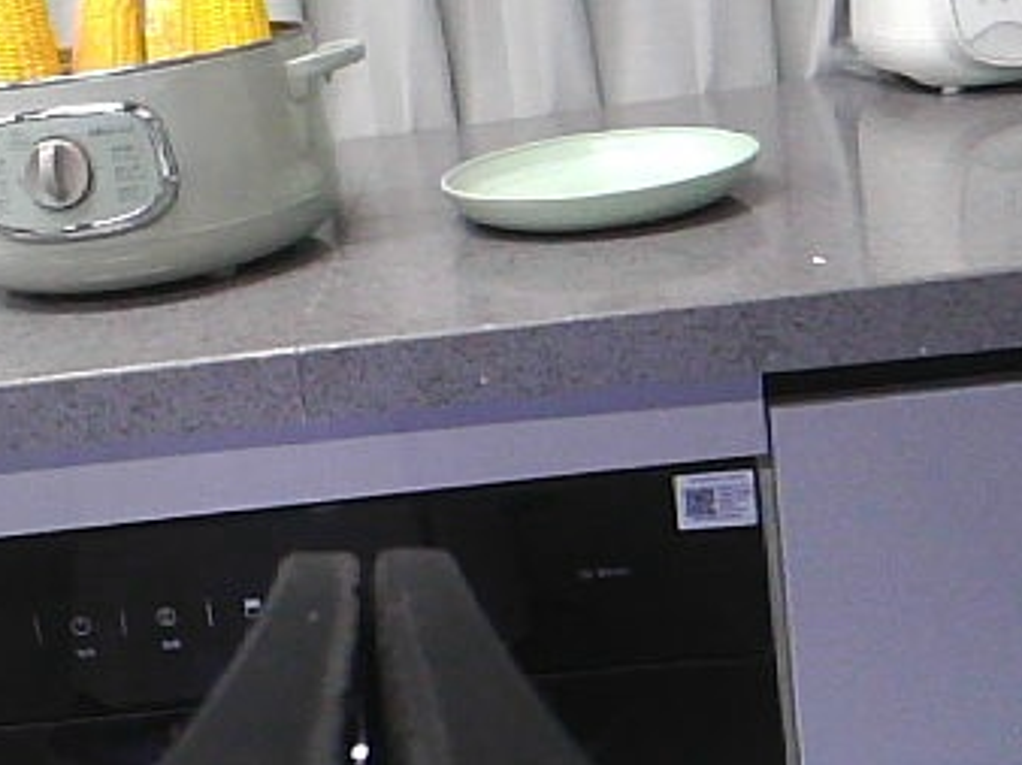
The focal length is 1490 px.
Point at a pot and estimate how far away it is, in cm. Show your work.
Pixel: (182, 167)
Opposite edges: (130, 68), (161, 284)
Span in pixels = √((161 − 130)² + (284 − 68)²) = 218 px
Actual span ≈ 12.6 cm
Distance = focal length × actual span ÷ span in pixels = 1490 × 12.6 ÷ 218 = 86.1 cm
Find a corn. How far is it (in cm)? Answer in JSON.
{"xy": [16, 25], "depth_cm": 96.3}
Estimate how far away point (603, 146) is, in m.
1.035
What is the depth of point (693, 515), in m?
0.773
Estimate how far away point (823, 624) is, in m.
0.782
